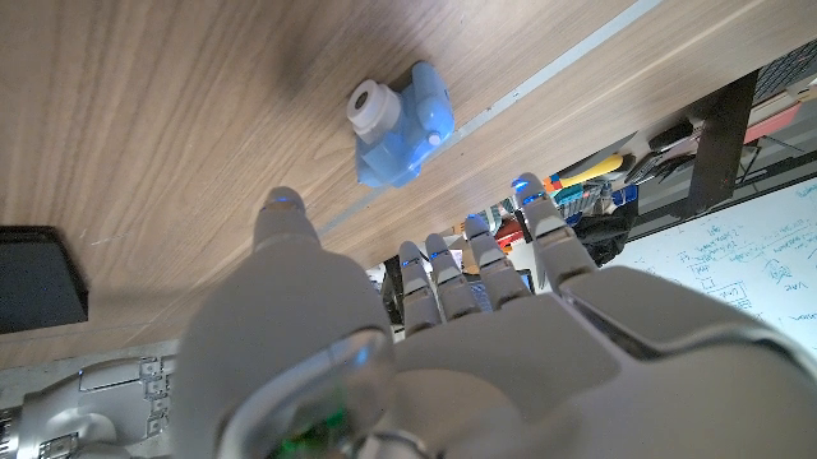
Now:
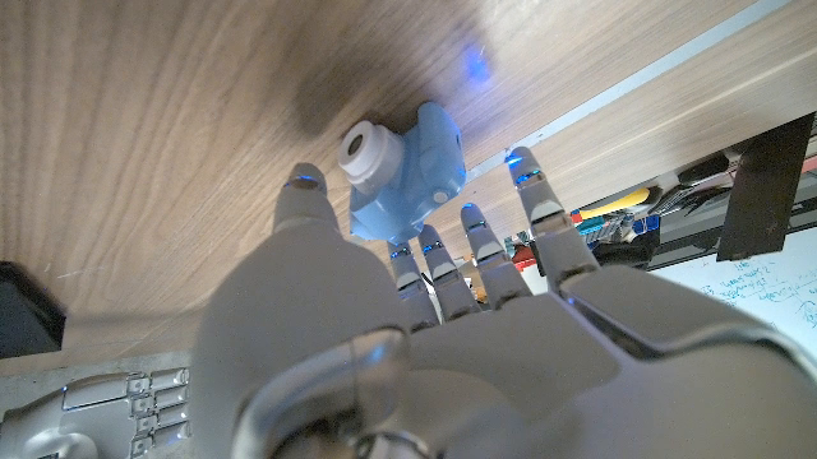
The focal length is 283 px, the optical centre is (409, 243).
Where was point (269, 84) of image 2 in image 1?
[292, 47]
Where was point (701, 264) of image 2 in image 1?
[677, 232]
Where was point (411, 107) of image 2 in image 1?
[407, 67]
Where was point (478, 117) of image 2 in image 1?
[462, 77]
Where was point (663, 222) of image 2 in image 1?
[641, 194]
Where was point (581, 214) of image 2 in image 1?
[561, 182]
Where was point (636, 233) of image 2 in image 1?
[616, 205]
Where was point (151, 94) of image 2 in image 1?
[198, 57]
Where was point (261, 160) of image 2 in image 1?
[279, 119]
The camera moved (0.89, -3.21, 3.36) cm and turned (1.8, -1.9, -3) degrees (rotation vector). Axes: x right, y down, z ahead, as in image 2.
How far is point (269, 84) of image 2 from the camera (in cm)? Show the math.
Same point in image 1: (292, 47)
Lens distortion: small, but non-square pixels can throw off triangulation
Depth by eye ≈ 12.7 cm
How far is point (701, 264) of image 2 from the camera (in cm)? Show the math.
Same point in image 1: (677, 232)
Lens distortion: small
With the camera's turn undone = (677, 232) rotated by (-1.8, 1.9, 3) degrees = (695, 255)
Parallax in y = 255 - 264 = -9 px, too small to triangulate
Depth by eye ≈ 140.5 cm
